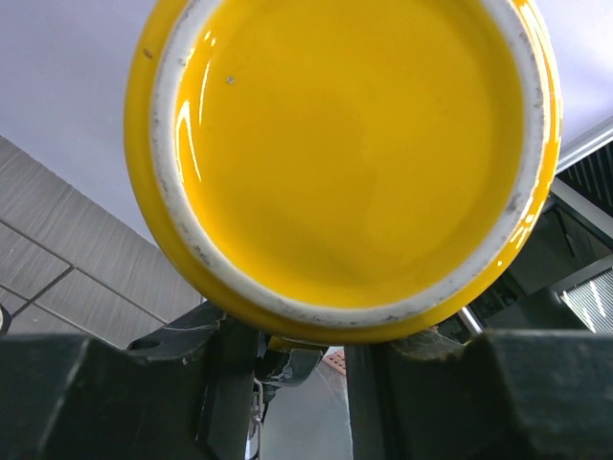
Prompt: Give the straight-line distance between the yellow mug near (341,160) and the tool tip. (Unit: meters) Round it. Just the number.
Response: 0.08

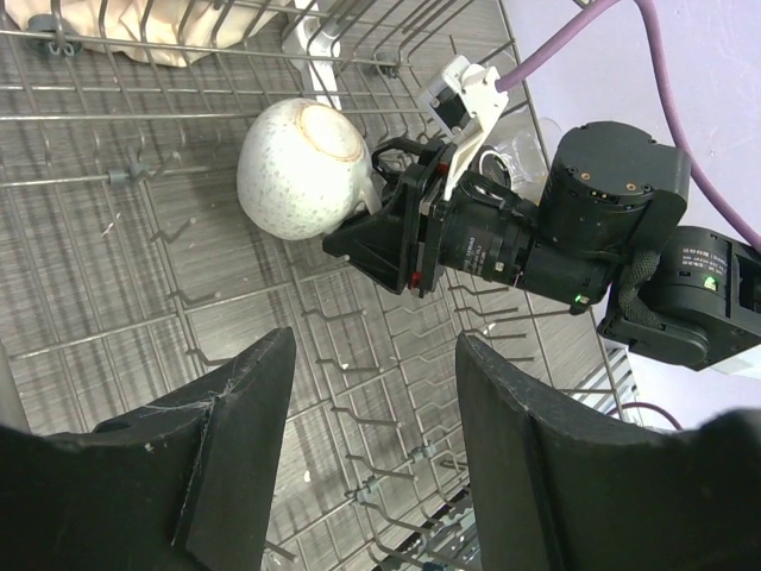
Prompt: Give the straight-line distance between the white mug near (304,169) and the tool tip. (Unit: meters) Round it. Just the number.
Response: 0.20

